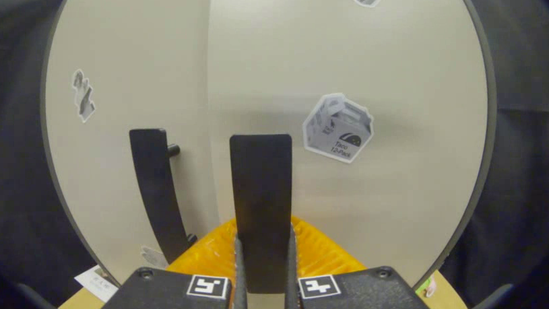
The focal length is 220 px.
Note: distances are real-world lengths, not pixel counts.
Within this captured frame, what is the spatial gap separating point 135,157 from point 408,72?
0.204m

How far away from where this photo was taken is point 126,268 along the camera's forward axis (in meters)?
0.215

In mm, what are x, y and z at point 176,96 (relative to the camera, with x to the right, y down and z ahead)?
(-74, -48, 144)

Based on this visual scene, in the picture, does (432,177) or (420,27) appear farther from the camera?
(432,177)

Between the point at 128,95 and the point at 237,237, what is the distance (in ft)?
0.493

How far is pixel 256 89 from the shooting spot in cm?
13.5

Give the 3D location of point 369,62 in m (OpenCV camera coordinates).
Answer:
(0.067, -0.070, 0.125)

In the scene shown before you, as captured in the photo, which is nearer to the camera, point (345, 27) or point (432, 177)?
point (345, 27)

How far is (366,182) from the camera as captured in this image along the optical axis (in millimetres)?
152

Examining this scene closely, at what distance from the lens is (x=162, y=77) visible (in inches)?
5.49

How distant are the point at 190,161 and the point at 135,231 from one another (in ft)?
0.417

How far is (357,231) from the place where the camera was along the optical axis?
166 mm

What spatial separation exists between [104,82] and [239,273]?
0.653 ft

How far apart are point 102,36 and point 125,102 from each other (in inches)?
3.51

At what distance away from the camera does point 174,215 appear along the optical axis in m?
0.139

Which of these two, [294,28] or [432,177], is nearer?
[294,28]

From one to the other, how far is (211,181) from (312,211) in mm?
82

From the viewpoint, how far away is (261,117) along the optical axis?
0.461 ft

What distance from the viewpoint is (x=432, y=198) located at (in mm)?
156

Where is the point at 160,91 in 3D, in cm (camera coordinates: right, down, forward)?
(-8.8, -5.4, 14.2)

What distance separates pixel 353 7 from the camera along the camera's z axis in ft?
0.370
